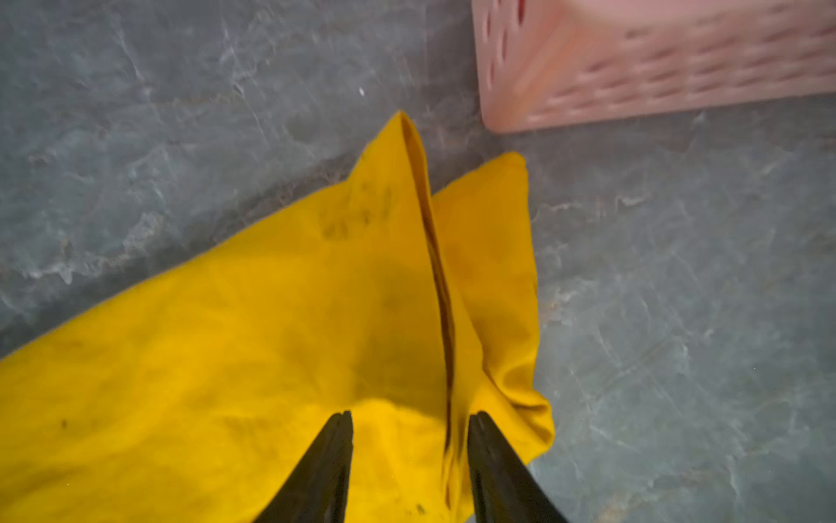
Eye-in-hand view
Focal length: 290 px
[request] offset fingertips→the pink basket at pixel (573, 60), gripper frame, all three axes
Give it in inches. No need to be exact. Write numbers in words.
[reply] One inch to the right / four inches up / one inch forward
